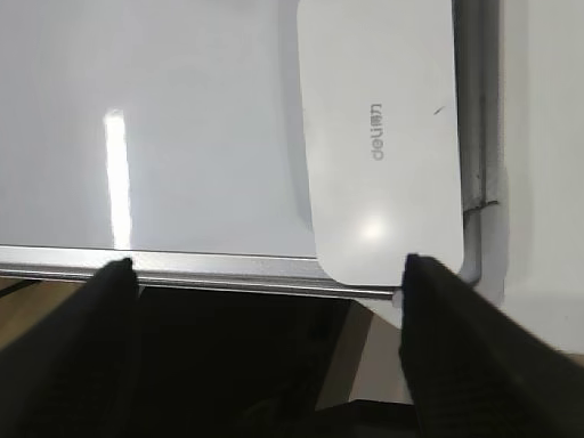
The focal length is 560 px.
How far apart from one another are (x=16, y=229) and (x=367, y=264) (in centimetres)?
21.7

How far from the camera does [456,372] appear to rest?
0.093 m

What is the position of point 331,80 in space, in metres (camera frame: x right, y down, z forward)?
(0.017, -0.059, 0.234)

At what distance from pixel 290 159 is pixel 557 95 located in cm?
12.4

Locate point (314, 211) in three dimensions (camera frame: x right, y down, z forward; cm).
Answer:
(1.0, -0.3, 24.9)

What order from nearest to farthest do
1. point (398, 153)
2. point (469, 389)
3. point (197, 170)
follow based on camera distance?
point (469, 389)
point (398, 153)
point (197, 170)

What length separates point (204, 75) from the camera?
0.284 metres

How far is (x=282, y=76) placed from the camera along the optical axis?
0.273 meters

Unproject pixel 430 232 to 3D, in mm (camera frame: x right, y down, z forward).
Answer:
(58, 5, 237)

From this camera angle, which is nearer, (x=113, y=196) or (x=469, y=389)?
(x=469, y=389)

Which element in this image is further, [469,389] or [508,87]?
[508,87]

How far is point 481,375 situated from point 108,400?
0.064 metres

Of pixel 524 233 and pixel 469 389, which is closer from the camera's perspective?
pixel 469 389

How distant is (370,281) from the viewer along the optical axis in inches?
9.94

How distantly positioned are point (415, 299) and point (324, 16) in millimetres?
159

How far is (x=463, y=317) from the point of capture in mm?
93

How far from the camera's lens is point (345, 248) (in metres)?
0.249

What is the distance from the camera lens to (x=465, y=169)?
0.257 metres

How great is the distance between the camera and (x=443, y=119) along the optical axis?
225 mm

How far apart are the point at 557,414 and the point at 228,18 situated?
0.247 metres

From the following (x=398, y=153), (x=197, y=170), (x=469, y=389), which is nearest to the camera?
(x=469, y=389)

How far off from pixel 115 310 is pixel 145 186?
0.210 metres

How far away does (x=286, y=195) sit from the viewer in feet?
0.936
